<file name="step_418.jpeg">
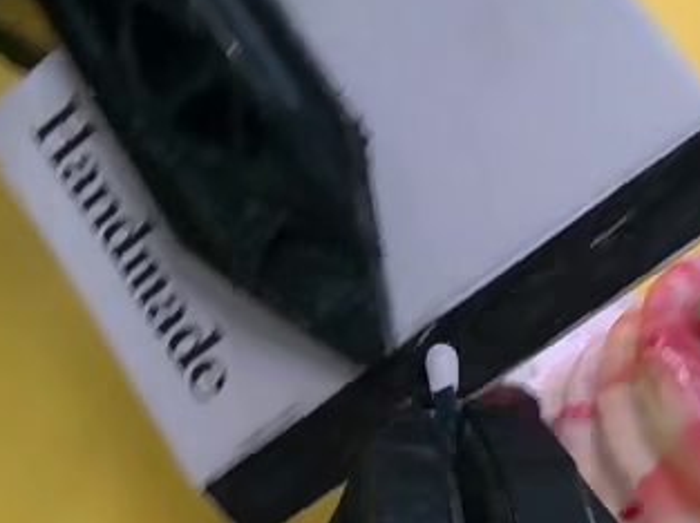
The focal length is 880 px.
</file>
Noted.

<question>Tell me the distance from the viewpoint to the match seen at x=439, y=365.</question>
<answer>10.9 centimetres</answer>
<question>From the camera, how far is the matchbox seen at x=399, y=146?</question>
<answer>11.4 centimetres</answer>
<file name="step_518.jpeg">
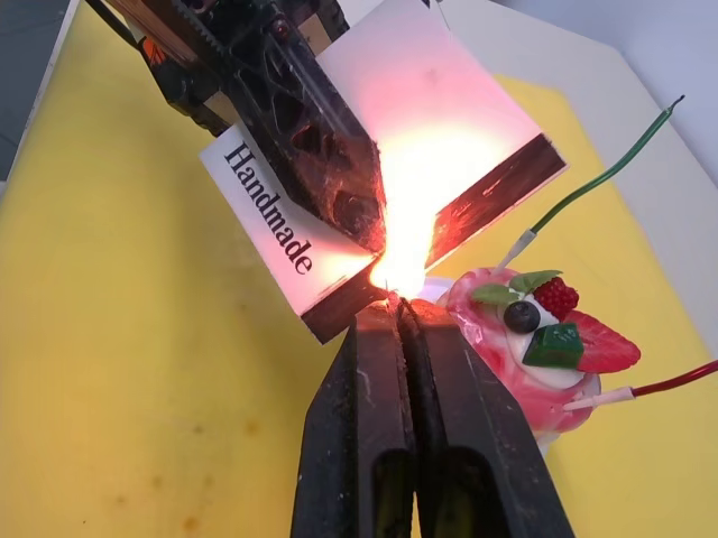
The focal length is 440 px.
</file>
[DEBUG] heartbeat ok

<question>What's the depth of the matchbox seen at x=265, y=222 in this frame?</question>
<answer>13.4 centimetres</answer>
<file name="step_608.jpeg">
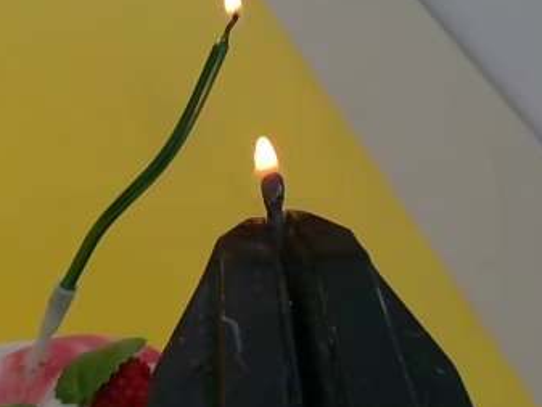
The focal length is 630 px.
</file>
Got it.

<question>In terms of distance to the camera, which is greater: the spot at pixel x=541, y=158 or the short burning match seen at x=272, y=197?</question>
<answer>the spot at pixel x=541, y=158</answer>
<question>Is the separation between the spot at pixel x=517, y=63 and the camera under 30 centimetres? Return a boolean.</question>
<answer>false</answer>
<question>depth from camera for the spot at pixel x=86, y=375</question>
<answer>14.9 centimetres</answer>
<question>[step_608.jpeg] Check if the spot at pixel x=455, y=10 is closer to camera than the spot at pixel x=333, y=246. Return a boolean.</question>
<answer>false</answer>
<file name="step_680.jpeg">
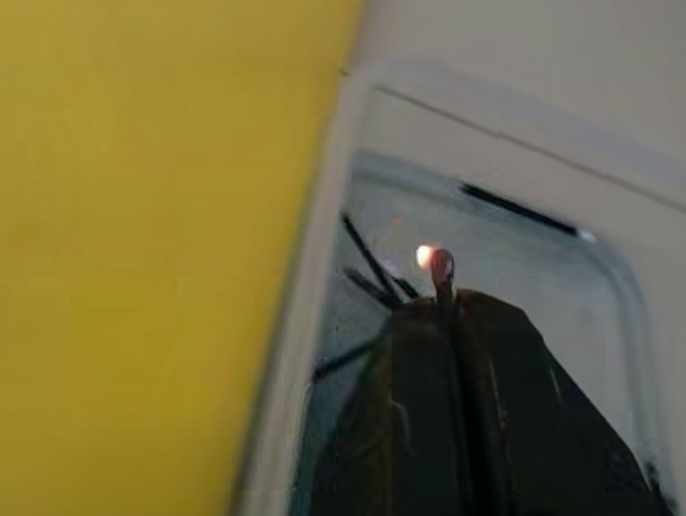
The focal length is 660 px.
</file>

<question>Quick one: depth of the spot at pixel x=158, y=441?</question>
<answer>16.0 centimetres</answer>
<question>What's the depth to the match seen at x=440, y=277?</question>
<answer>10.7 centimetres</answer>
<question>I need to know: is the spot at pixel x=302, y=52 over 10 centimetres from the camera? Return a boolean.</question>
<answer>true</answer>
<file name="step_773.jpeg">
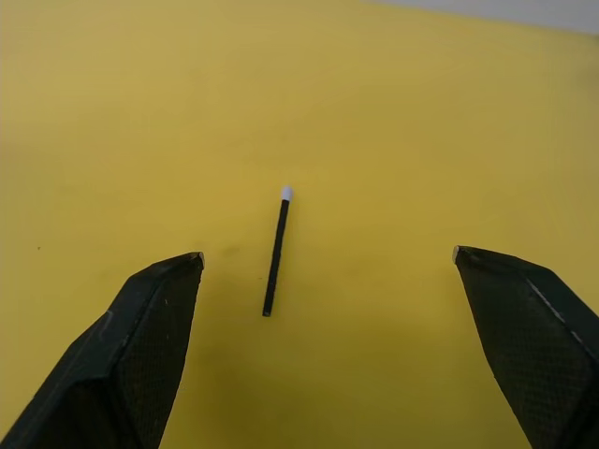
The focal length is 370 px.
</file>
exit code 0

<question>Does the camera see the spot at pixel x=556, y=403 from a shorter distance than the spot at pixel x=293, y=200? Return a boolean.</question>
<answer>true</answer>
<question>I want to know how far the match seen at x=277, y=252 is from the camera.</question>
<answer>12.5 centimetres</answer>
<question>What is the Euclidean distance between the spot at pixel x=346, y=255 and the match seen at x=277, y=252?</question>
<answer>2.4 centimetres</answer>
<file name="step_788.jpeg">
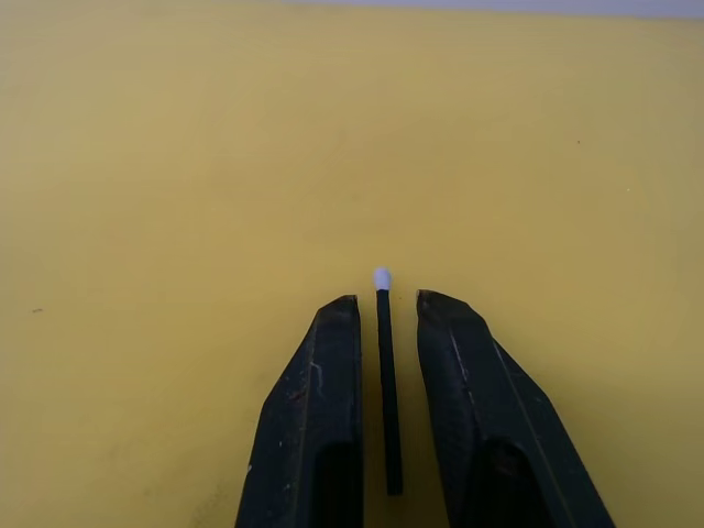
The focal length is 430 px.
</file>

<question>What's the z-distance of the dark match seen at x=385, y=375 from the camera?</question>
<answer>9.0 centimetres</answer>
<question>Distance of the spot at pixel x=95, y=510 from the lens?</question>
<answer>7.6 centimetres</answer>
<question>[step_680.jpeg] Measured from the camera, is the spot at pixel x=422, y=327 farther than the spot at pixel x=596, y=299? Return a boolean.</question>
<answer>false</answer>
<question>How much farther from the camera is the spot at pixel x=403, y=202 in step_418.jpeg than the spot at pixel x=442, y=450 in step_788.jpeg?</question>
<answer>3.9 centimetres</answer>
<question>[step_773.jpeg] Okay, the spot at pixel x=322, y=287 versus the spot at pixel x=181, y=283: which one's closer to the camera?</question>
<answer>the spot at pixel x=181, y=283</answer>
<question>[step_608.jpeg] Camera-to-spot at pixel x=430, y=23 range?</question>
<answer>63.3 centimetres</answer>
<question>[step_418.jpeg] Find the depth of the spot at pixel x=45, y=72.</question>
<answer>12.9 centimetres</answer>
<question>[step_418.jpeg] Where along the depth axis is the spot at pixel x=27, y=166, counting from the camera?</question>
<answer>13.0 centimetres</answer>
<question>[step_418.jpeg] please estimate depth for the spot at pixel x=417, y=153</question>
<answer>11.3 centimetres</answer>
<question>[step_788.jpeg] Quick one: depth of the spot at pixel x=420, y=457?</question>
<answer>7.9 centimetres</answer>
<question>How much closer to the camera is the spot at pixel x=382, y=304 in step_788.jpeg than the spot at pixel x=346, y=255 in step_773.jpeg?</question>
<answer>2.2 centimetres</answer>
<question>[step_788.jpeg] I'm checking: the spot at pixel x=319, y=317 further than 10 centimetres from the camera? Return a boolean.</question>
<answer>false</answer>
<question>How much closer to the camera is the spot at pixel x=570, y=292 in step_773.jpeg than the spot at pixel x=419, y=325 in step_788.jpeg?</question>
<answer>2.2 centimetres</answer>
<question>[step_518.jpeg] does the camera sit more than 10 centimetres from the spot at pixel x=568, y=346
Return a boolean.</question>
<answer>true</answer>
